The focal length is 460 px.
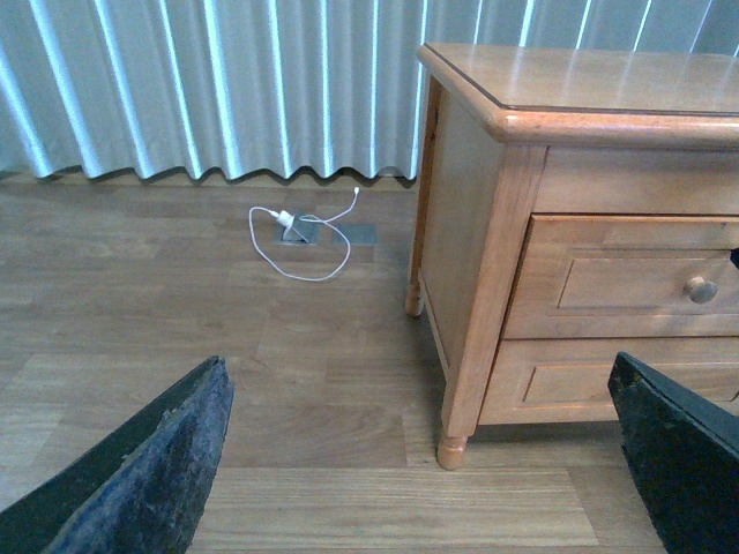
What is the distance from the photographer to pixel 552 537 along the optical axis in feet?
1.919

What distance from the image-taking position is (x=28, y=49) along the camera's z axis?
4.049 feet

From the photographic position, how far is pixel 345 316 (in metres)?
0.959

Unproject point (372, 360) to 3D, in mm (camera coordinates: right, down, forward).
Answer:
(6, 143, 854)

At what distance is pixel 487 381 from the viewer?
0.545 meters

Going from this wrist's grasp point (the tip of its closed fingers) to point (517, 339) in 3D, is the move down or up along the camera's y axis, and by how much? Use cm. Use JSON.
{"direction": "down", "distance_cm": 4.0}

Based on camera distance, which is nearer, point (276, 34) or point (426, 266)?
point (426, 266)

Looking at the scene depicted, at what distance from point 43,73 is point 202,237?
2.187ft

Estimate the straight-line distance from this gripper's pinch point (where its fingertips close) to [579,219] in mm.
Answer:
376

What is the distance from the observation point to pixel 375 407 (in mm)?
760

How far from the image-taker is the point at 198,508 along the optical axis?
0.090m

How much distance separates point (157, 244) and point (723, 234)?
1146 mm

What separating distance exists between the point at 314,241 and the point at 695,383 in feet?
2.876

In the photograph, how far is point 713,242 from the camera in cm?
44.5

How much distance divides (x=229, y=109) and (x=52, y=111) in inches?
20.25

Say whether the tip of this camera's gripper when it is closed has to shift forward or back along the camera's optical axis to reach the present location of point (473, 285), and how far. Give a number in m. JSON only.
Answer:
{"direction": "forward", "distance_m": 0.366}

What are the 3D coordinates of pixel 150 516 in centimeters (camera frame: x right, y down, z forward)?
(-3.5, 3.7, 7.3)

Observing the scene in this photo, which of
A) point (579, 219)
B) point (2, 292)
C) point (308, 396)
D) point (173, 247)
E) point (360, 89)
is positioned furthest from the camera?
point (360, 89)

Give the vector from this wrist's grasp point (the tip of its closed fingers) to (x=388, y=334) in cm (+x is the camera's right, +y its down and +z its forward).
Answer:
(3.0, 7.9, 81.6)

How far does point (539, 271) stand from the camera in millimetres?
452

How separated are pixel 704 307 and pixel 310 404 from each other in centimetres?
56.3

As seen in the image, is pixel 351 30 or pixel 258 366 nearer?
pixel 258 366

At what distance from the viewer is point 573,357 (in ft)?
1.721

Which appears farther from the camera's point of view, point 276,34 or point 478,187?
point 276,34

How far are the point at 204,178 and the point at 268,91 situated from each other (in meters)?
0.369

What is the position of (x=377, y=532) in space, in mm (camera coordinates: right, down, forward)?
(10, 319, 586)

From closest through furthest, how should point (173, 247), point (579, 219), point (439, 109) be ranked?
1. point (579, 219)
2. point (439, 109)
3. point (173, 247)
